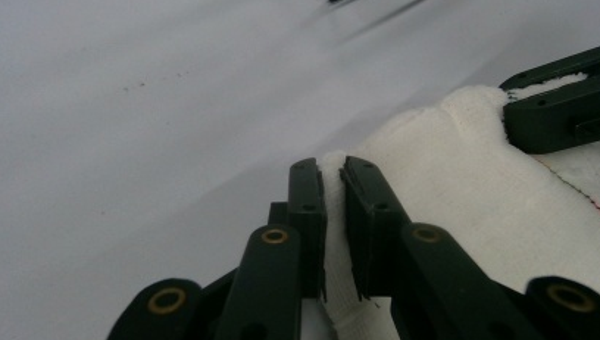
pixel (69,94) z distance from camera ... 12.1 cm
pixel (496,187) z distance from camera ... 9.9 cm
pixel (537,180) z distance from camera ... 10.2 cm
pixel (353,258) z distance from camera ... 8.6 cm
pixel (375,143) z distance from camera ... 10.2 cm
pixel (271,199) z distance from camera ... 11.6 cm
